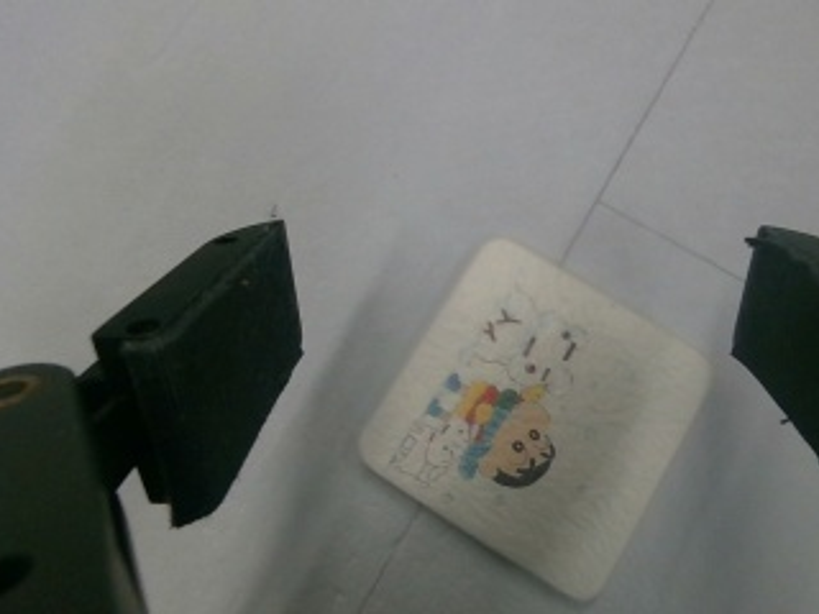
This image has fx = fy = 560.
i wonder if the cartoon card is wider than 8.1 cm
nope
